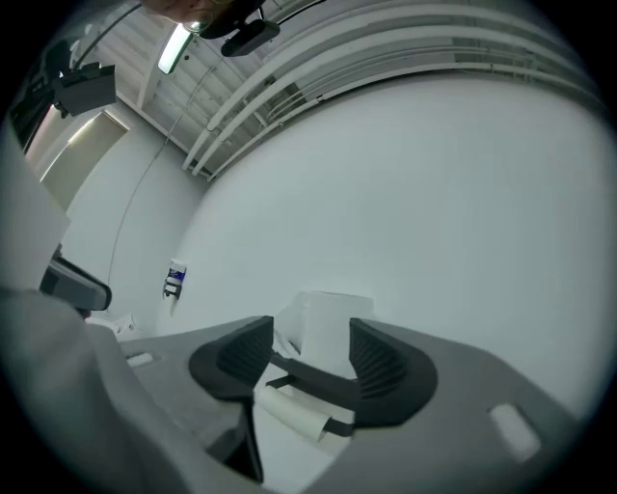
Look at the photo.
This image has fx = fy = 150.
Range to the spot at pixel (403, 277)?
I'd say 7.8 in.
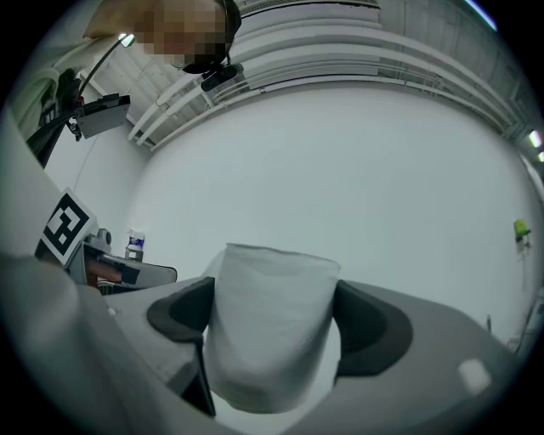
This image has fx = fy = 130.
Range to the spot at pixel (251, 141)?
I'd say 28.0 in.
